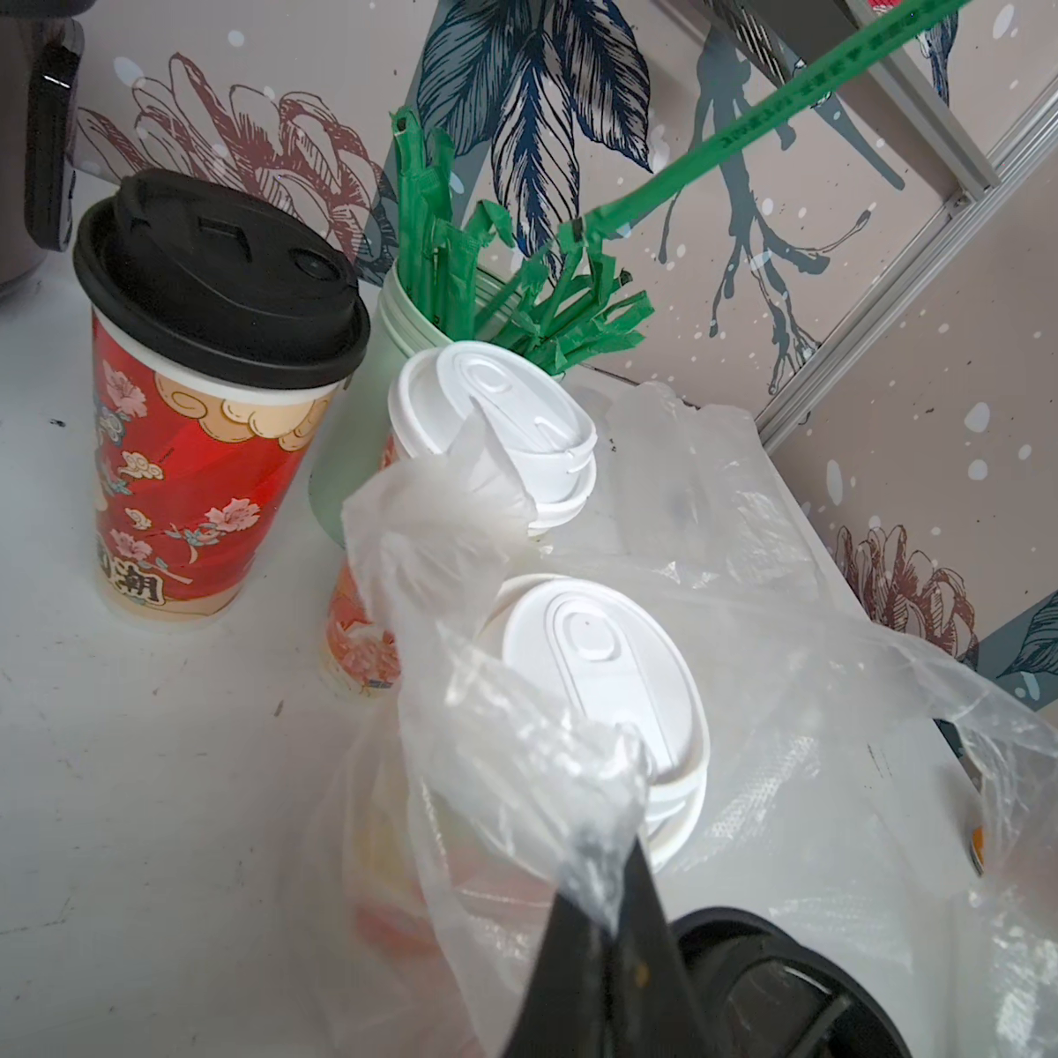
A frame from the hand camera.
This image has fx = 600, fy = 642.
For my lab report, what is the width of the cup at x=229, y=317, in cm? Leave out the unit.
8.3

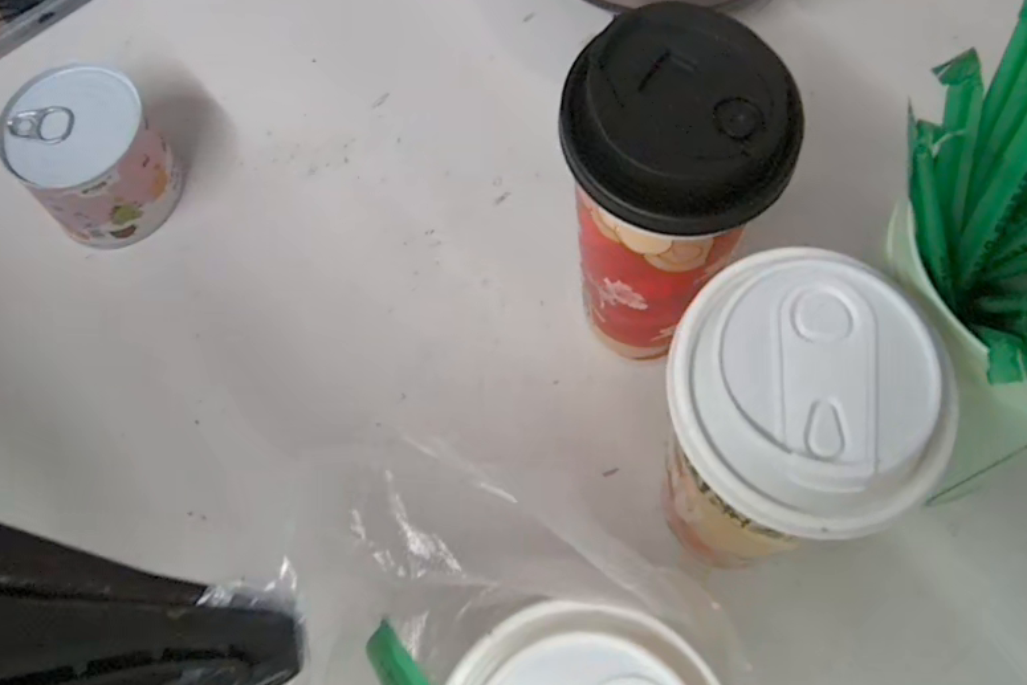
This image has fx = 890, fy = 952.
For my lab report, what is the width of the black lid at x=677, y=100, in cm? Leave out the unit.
8.5

